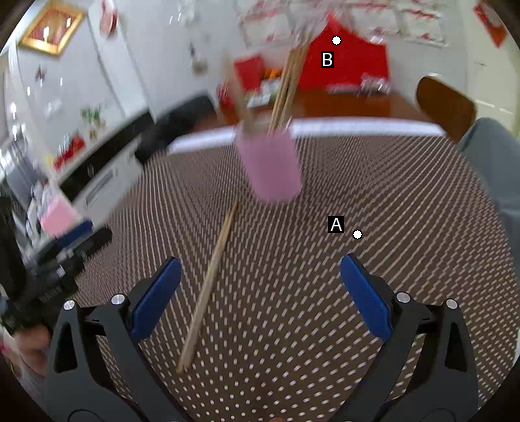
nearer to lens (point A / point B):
point A
